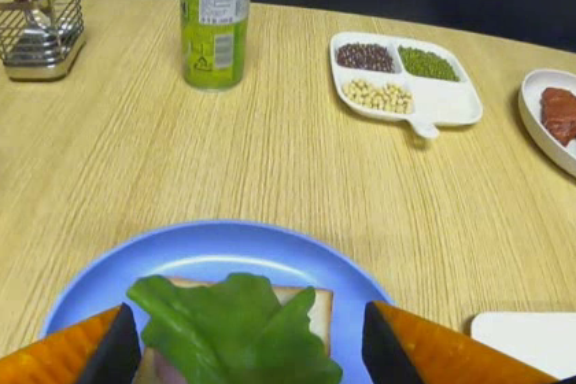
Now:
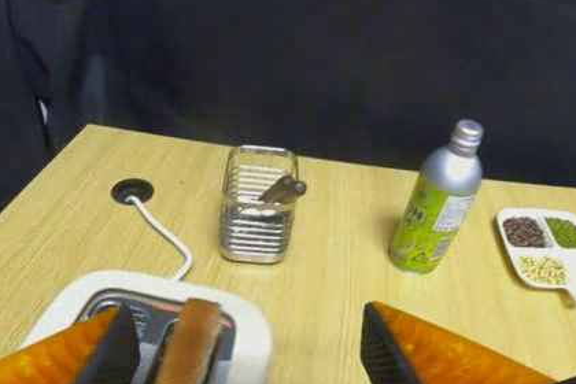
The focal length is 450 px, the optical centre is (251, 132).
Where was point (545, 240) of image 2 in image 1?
[391, 67]
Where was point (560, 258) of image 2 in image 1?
[407, 86]
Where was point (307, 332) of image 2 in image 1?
[57, 137]
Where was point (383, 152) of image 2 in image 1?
out of view
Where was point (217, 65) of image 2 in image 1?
out of view
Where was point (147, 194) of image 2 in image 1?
out of view
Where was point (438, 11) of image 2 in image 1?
out of view
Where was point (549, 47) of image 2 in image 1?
out of view
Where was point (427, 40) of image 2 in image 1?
out of view
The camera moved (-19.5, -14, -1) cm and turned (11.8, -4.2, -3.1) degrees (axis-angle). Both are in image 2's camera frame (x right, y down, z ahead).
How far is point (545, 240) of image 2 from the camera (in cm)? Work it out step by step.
Same point in image 1: (391, 67)
Lens distortion: too large to triangulate
Depth by eye: about 48.1 cm
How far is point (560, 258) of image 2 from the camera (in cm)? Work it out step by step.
Same point in image 1: (407, 86)
Lens distortion: too large to triangulate
Depth by eye: about 44.9 cm
